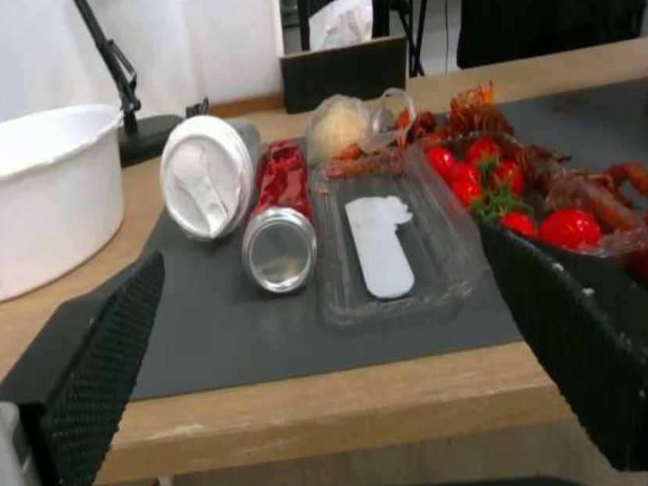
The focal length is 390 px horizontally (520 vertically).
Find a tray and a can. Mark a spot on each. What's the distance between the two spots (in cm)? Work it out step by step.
Tray: pixel (382, 251), depth ≈ 31.3 cm
Can: pixel (278, 232), depth ≈ 27.7 cm
Offset in the image plane ≈ 8.4 cm
Depth offset = 31.3 − 27.7 = 3.6 cm
Distance = √(offset in the image plane² + depth offset²) = √(8.4² + 3.6²) = 9.1 cm
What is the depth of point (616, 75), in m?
0.60
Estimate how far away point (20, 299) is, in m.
0.35
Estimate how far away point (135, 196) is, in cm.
51.0
